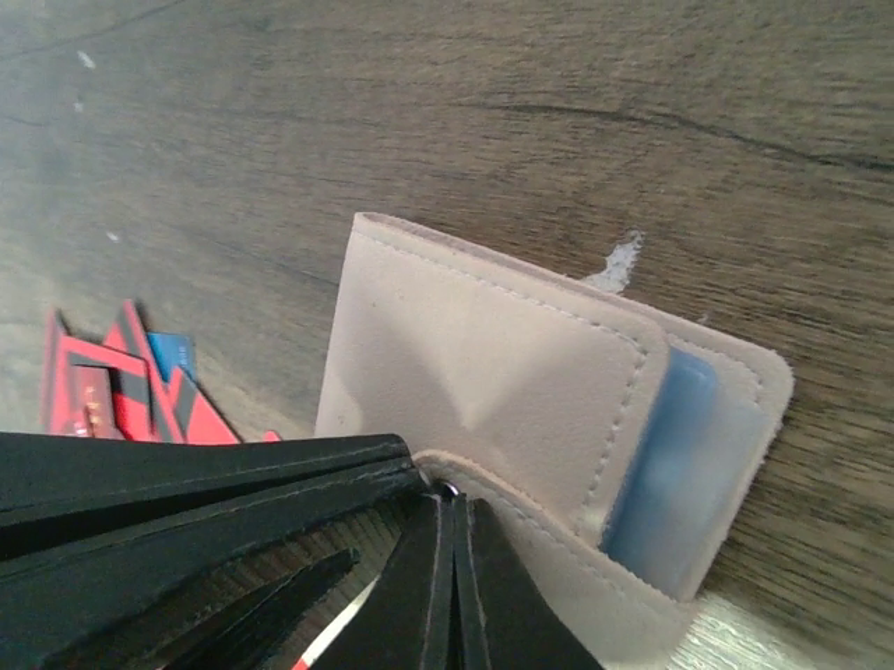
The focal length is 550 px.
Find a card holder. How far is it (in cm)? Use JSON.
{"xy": [612, 425], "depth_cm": 7.9}
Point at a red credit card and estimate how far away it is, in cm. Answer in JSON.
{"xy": [129, 338], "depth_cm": 21.6}
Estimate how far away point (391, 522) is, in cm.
9.1
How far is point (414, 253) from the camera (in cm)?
10.1
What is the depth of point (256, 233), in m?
0.157
